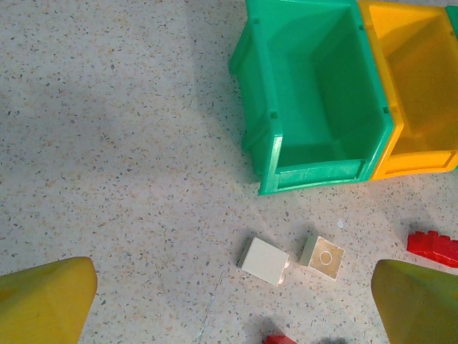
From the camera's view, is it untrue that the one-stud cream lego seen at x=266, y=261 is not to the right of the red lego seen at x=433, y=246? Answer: no
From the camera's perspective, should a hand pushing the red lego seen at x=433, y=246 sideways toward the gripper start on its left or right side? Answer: right
